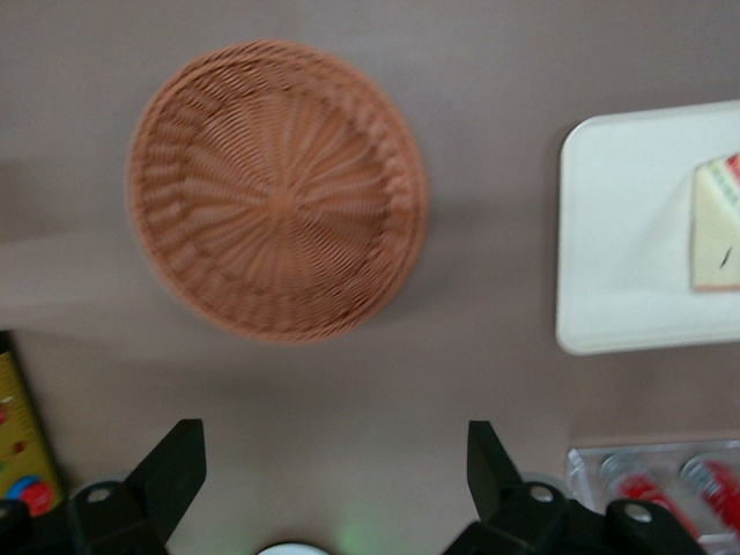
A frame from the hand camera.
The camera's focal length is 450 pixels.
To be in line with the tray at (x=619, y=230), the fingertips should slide 28.5 cm right.
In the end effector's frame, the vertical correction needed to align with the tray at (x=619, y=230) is 5.5 cm up.
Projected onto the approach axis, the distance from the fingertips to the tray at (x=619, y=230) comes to 34.0 cm.
